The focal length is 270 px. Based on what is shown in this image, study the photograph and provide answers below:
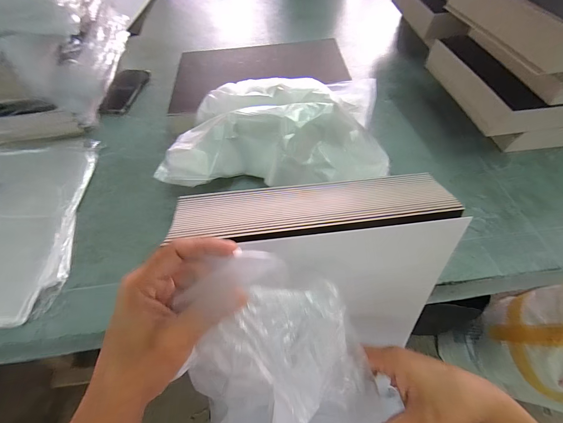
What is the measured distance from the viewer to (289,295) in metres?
0.210

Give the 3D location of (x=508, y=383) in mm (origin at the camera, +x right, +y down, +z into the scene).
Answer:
(711, 538, 857)

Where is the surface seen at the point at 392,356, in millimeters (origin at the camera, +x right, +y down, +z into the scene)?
(99, 129, 243)

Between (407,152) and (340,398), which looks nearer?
(340,398)

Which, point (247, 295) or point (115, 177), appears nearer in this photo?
point (247, 295)

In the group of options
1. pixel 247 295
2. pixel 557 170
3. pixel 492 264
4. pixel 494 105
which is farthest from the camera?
pixel 557 170

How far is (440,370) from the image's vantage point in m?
0.229

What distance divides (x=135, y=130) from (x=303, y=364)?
1.960 ft

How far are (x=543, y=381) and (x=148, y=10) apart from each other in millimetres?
1732

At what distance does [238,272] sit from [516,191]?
54.6 centimetres

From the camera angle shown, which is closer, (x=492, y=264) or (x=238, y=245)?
(x=238, y=245)

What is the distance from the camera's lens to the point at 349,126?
1.486 feet

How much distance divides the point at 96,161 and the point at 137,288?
19.38 inches

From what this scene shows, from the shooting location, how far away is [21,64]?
18.83 inches

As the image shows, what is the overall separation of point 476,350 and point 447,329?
0.122 meters

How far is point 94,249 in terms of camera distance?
0.441 meters

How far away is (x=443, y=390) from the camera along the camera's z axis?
0.718 ft

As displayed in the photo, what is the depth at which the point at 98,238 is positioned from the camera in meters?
0.453

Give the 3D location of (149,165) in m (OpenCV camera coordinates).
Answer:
(-0.258, -0.090, 0.533)

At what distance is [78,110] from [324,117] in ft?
1.745

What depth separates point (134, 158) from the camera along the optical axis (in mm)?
549

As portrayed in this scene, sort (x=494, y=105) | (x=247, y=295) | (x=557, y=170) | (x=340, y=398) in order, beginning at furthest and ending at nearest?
(x=557, y=170) → (x=494, y=105) → (x=340, y=398) → (x=247, y=295)

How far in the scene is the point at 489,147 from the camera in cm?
54.8
